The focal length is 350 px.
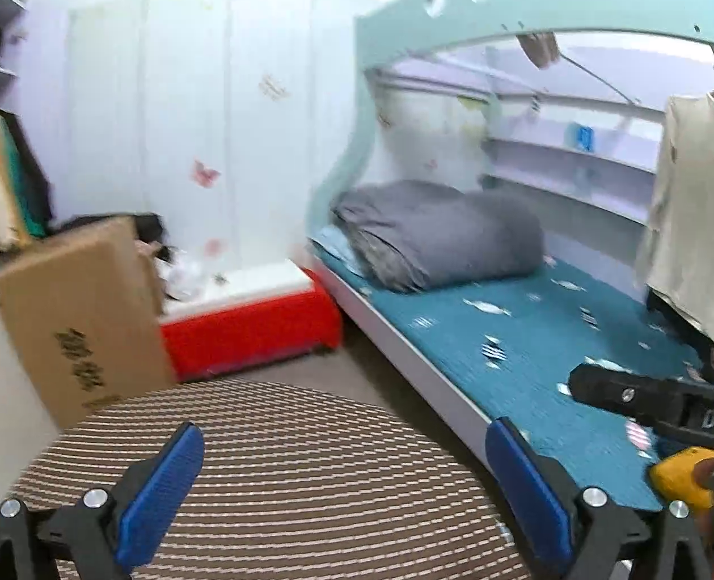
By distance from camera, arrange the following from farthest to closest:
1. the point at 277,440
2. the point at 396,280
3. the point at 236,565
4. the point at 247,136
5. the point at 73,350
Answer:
the point at 247,136 → the point at 396,280 → the point at 73,350 → the point at 277,440 → the point at 236,565

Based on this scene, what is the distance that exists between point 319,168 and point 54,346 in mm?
1390

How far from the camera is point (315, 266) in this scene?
178.1 centimetres

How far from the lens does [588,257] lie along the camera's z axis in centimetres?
153.9

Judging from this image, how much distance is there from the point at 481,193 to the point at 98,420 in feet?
5.47

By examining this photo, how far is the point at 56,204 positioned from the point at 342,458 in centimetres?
162.9

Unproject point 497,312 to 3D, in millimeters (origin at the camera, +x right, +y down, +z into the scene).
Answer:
(512, 72, 1201)

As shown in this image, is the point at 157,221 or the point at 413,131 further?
the point at 413,131

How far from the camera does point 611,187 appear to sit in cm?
129.8

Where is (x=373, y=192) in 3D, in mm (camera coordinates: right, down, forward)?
(82, -475, 1649)

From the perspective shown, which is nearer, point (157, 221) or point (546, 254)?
point (157, 221)

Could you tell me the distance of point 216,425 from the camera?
367mm

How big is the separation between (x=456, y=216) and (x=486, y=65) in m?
1.19

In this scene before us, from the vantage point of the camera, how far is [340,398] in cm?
41.7

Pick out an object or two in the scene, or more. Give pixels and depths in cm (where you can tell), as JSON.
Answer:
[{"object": "round brown striped seat", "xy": [295, 542], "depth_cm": 24.0}, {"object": "folded grey blanket", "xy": [443, 236], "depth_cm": 131.7}, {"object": "shirt", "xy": [709, 219]}, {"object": "cardboard box", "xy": [85, 316], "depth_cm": 77.1}, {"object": "red storage box", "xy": [250, 333], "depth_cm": 142.4}]

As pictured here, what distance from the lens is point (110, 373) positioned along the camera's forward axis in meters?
0.86

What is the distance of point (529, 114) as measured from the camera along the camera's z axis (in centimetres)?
165.3

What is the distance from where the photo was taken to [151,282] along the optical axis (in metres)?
1.21
